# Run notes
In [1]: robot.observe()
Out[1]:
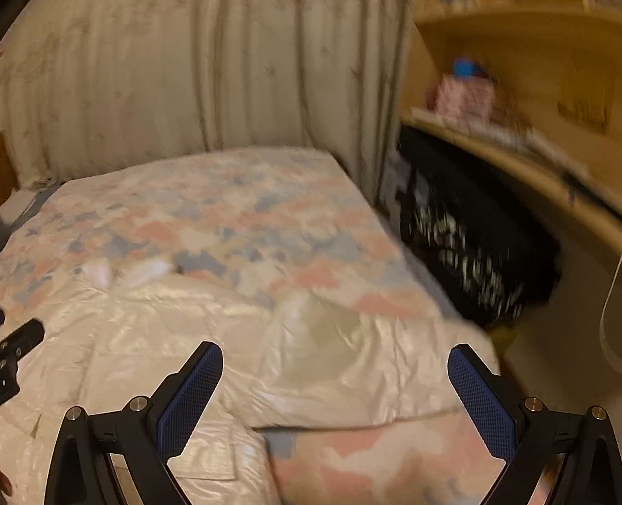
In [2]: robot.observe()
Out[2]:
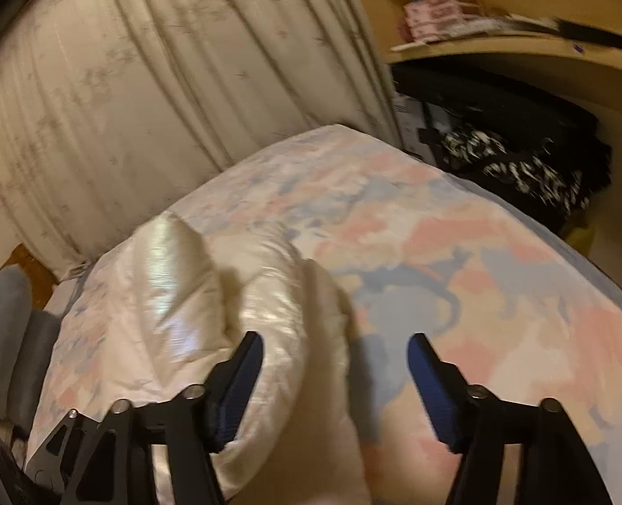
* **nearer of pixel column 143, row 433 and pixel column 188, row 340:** pixel column 143, row 433
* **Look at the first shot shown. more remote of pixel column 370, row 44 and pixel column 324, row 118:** pixel column 324, row 118
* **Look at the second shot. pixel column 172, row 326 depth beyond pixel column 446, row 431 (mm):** 154
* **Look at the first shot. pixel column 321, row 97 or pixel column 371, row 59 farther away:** pixel column 321, row 97
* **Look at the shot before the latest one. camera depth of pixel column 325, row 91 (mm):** 1182
